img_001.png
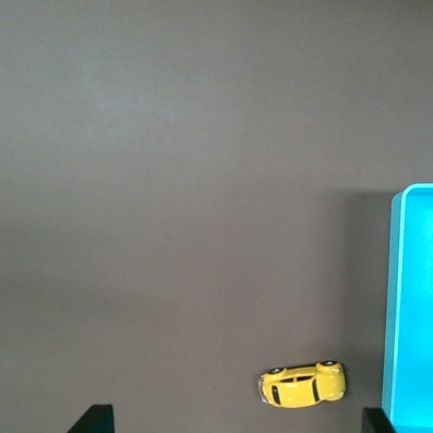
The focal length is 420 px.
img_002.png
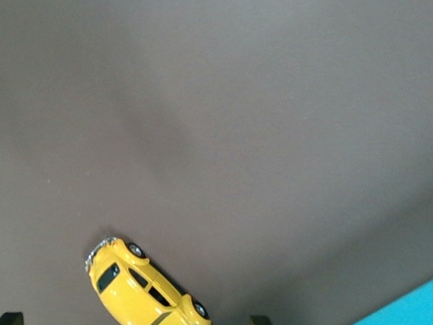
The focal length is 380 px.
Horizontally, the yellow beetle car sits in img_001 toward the right.
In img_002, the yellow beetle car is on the left.
